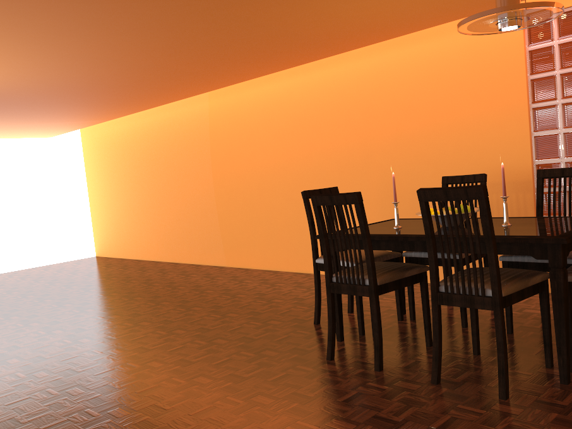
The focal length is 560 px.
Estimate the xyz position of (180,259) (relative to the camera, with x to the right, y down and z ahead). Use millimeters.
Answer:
(-1230, 522, 6541)

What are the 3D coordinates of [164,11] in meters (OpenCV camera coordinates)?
(-0.57, -0.95, 2.63)

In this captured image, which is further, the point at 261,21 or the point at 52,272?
the point at 52,272

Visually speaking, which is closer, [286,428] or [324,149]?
[286,428]

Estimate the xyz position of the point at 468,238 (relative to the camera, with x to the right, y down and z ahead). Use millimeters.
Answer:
(757, 99, 2305)

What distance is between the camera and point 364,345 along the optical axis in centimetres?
284

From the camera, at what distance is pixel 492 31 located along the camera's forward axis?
8.49 feet

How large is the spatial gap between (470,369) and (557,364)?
0.36 meters

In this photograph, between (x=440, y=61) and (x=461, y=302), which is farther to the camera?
(x=440, y=61)

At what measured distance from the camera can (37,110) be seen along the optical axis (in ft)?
17.1

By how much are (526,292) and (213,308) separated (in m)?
2.39

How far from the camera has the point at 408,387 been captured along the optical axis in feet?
7.41

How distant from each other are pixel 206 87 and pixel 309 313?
2.29 metres

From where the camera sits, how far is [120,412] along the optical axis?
2.31m

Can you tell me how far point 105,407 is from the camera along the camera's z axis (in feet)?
7.81

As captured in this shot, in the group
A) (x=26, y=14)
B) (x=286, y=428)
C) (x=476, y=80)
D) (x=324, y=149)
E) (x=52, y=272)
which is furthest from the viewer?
(x=52, y=272)

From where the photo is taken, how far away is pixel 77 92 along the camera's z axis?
451 cm

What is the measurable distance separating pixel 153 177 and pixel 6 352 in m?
3.57

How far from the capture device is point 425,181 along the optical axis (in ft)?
13.3

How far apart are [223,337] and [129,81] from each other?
215 cm

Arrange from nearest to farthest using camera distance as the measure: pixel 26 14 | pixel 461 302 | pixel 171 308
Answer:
pixel 461 302 < pixel 26 14 < pixel 171 308

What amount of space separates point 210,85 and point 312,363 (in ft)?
9.43

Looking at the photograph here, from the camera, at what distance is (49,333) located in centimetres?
379
